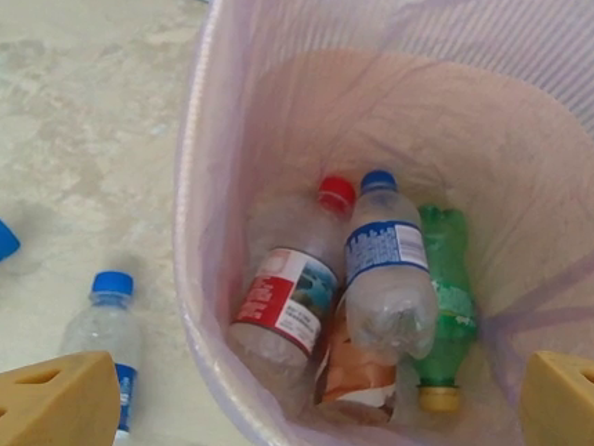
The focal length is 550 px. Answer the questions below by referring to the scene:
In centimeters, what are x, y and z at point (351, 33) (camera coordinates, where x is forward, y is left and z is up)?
(29.6, -3.0, 10.6)

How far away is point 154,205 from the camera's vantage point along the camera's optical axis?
47.5 cm

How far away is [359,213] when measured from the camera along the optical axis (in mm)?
416

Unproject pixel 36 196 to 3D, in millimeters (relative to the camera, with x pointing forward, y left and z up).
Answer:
(461, 218, 23)

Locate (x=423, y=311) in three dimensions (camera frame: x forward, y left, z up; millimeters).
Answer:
(356, -82, -57)

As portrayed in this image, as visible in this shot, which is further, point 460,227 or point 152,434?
point 460,227

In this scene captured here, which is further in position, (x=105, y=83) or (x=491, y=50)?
(x=105, y=83)

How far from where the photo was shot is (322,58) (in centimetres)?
31.4

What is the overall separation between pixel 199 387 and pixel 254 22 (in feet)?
0.977

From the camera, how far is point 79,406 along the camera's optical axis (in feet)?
0.278

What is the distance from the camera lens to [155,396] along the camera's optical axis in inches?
16.76

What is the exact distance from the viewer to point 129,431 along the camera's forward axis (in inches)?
15.26

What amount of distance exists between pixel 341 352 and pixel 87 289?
20.9 cm

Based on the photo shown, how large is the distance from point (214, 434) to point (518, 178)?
29.6 cm

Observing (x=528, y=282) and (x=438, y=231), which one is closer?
(x=528, y=282)

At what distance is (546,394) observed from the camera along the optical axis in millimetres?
86

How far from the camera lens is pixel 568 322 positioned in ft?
1.114

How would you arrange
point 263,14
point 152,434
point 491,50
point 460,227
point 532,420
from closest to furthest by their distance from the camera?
point 532,420 < point 263,14 < point 491,50 < point 152,434 < point 460,227

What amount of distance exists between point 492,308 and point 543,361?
14.09 inches

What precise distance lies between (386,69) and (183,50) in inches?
10.78

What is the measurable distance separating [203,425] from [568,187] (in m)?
0.313

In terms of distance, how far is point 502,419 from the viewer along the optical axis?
1.132 feet

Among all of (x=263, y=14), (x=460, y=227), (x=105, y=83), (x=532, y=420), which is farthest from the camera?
(x=105, y=83)
